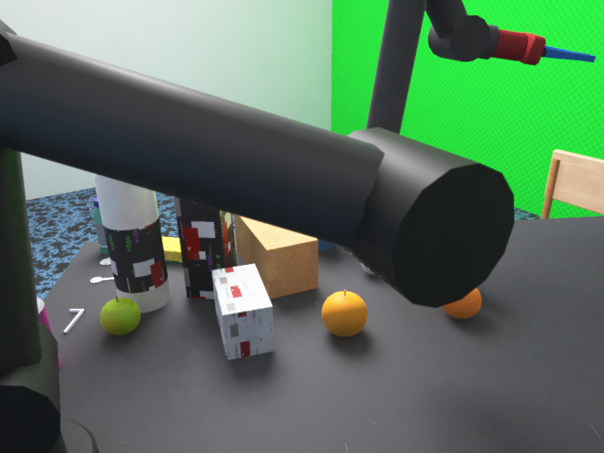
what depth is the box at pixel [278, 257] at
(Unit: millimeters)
roughly 830 millimetres
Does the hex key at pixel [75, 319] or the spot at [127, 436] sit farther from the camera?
the hex key at pixel [75, 319]
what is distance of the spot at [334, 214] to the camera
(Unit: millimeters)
roughly 342 millimetres
